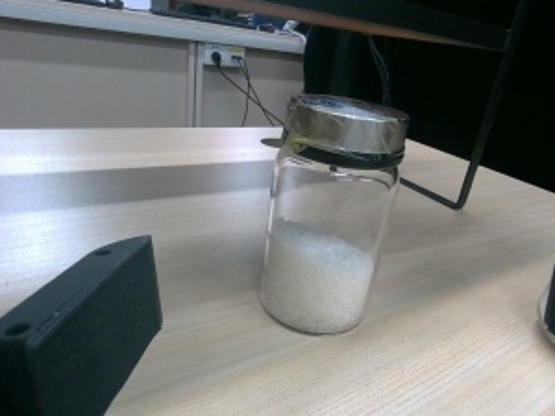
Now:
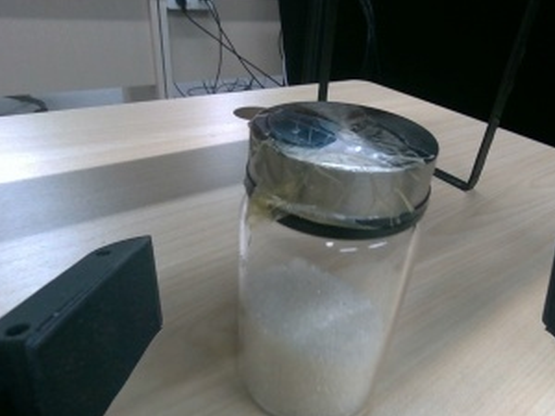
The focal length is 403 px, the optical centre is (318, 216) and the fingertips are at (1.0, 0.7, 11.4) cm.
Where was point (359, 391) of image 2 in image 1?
[352, 306]
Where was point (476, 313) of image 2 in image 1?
[451, 285]
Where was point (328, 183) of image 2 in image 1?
[336, 125]
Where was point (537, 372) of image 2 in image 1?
[496, 325]
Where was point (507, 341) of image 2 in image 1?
[475, 304]
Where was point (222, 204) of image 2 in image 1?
[240, 200]
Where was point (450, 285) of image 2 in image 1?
[432, 266]
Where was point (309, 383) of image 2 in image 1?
[315, 289]
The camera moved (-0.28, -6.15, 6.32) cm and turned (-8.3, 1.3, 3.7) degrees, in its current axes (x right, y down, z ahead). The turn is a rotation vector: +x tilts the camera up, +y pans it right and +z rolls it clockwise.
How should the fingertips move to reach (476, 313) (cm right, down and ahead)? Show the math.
Match in image 1: (451, 285)
Lens distortion: small
With the camera's turn undone = (451, 285) rotated by (8.3, -1.3, -3.7) degrees = (442, 217)
Parallax in y = 217 - 313 = -96 px
Pixels from centre = 217 - 216 = 1 px
Depth = (focal length * move down - pixels from centre * move ahead) / parallax = (403 * (-6.15) - 1 * 6.32) / (-96) = (-2478.45 - 6.32) / (-96) = -2484.77 / (-96) = 25.9 cm
Right of the camera = (x - centre x) * depth / focal length = (476 - 318) * 25.9 / 403 = 10.2 cm
Down from the camera = (y - centre y) * depth / focal length = (313 - 216) * 25.9 / 403 = 6.2 cm
Offset = (right, down, depth) - fingertips = (10.2, 6.2, 25.9) - (1.0, 0.7, 11.4) = (9.2, 5.5, 14.5) cm
Between the fingers? no
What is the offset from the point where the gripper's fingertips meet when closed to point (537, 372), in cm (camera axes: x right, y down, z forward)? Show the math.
Match in image 1: (496, 325)
Lens distortion: small
With the camera's turn undone = (496, 325) rotated by (8.3, -1.3, -3.7) degrees = (485, 253)
Parallax in y = 253 - 372 = -119 px
Pixels from centre = 253 - 216 = 37 px
Depth = (focal length * move down - pixels from centre * move ahead) / parallax = (403 * (-6.15) - 37 * 6.32) / (-119) = (-2478.45 - 233.84) / (-119) = -2712.29 / (-119) = 22.8 cm
Right of the camera = (x - centre x) * depth / focal length = (537 - 318) * 22.8 / 403 = 12.4 cm
Down from the camera = (y - centre y) * depth / focal length = (372 - 216) * 22.8 / 403 = 8.8 cm
Offset = (right, down, depth) - fingertips = (12.4, 8.8, 22.8) - (1.0, 0.7, 11.4) = (11.4, 8.1, 11.4) cm
Between the fingers? no
